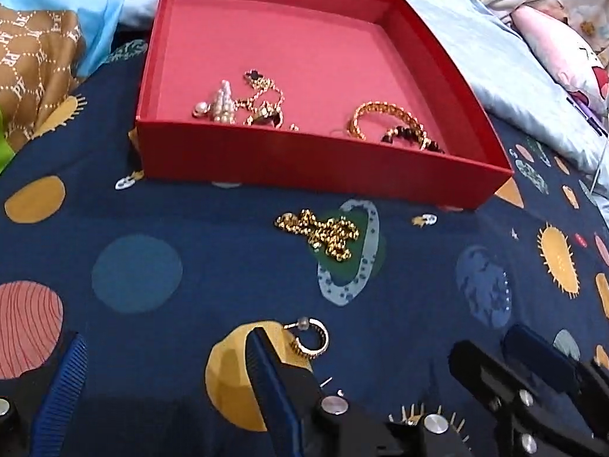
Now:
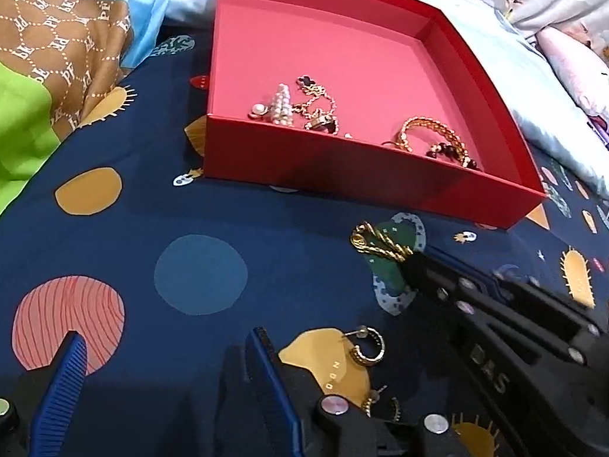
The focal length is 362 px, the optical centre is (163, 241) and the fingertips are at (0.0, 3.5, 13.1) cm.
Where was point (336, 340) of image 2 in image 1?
[276, 333]
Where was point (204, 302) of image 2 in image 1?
[138, 300]
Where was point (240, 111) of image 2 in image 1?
[183, 111]
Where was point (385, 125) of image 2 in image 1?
[337, 113]
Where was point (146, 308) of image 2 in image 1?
[83, 308]
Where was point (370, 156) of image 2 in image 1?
[316, 146]
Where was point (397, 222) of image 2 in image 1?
[346, 210]
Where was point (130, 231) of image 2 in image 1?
[70, 236]
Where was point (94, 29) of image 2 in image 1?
[46, 42]
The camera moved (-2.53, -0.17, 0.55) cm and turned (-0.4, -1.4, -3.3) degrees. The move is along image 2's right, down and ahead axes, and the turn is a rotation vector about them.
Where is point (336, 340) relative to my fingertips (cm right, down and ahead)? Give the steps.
Same point in image 1: (276, 333)
Lens distortion: too large to triangulate
Depth by eye ≈ 13.8 cm
Right of the camera ≈ 7.4 cm
Down from the camera ≈ 4.2 cm
From the fingertips = (right, down, depth) - fingertips = (7.4, 4.2, 13.8) - (0.0, 3.5, 13.1) = (7.4, 0.7, 0.7) cm
Would the fingertips close on that exact spot? no
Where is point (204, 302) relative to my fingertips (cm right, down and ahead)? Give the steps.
Same point in image 1: (138, 300)
Lens distortion: small
Corrected for the turn = (138, 300) rotated by (0.4, 1.4, 3.3) degrees = (144, 296)
Parallax in x = 144 - 204 = -60 px
Pixels from centre = 144 - 163 = -19 px
Depth = (focal length × move right - pixels from centre × move ahead) / parallax = (362 × (-2.53) - (-19) × 0.55) / (-60) = (-915.86 - (-10.45)) / (-60) = -905.41 / (-60) = 15.1 cm
Right of the camera = (x - centre x) × depth / focal length = (204 - 163) × 15.1 / 362 = 1.7 cm
Down from the camera = (y - centre y) × depth / focal length = (302 - 241) × 15.1 / 362 = 2.5 cm
From the fingertips = (right, down, depth) - fingertips = (1.7, 2.5, 15.1) - (0.0, 3.5, 13.1) = (1.7, -1.0, 2.0) cm
Would the fingertips close on that exact spot? no
